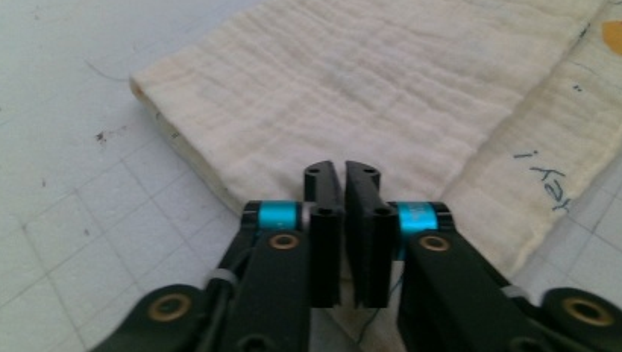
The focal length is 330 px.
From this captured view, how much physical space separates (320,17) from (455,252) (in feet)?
0.476

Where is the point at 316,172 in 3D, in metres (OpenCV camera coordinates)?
(0.002, -0.001, 0.096)

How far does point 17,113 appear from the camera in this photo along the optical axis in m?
0.146

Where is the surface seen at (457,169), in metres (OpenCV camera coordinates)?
(0.055, -0.003, 0.125)

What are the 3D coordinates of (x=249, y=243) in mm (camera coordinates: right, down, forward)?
(-14, 16, 76)

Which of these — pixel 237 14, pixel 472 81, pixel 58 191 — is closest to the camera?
pixel 58 191

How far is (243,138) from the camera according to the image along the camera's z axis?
131mm

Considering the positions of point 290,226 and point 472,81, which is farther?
point 472,81

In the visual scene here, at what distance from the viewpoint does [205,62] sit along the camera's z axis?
0.510 feet

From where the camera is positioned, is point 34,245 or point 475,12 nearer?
point 34,245

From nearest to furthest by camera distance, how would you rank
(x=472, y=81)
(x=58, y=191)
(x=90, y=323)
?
(x=90, y=323), (x=58, y=191), (x=472, y=81)

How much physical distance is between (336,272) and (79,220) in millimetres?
98

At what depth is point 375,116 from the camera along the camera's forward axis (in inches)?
5.48

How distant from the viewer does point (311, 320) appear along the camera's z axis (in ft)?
0.295

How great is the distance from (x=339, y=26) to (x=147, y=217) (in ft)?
0.418

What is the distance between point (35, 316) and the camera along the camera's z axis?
10.0 cm

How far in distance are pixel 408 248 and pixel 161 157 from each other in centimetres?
10.4

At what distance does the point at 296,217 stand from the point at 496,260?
0.071 meters

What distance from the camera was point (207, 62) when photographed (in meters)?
0.155

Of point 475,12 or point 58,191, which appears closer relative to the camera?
point 58,191

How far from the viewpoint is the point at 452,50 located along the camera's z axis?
0.520 ft

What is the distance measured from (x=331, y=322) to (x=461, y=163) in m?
0.077

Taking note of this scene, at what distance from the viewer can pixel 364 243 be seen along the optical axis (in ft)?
0.251
